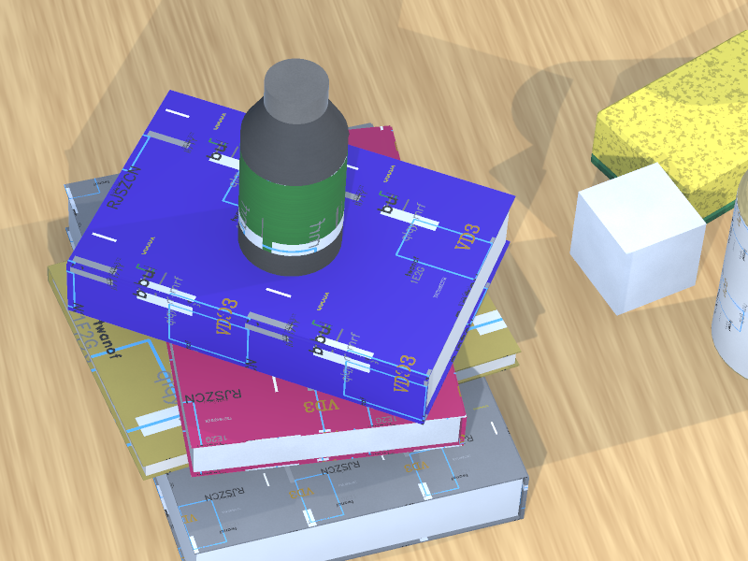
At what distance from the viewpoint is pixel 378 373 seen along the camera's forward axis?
60.71 inches

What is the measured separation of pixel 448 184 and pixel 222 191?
4.41 inches

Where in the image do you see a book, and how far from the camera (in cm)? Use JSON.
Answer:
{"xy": [298, 326], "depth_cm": 154.9}

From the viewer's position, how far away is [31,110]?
1.778m

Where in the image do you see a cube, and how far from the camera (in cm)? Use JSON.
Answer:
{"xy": [637, 238], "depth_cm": 167.2}

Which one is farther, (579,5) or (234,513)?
(579,5)

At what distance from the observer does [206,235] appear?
5.198 feet

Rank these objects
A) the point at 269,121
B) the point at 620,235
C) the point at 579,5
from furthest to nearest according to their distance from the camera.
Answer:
the point at 579,5 → the point at 620,235 → the point at 269,121

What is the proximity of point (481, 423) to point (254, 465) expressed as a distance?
119mm

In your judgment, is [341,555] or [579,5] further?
[579,5]

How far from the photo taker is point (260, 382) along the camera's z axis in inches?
61.81

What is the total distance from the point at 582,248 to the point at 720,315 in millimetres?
88

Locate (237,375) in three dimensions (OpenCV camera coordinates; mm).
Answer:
(-66, 46, 1572)

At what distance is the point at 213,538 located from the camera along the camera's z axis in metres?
1.551

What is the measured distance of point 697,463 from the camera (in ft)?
5.377

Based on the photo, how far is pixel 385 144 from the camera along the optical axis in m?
1.678

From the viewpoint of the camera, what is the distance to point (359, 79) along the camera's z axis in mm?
1805

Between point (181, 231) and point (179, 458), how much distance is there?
0.111 meters

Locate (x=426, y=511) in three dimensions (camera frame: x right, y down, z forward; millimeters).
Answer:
(26, 112, 1583)
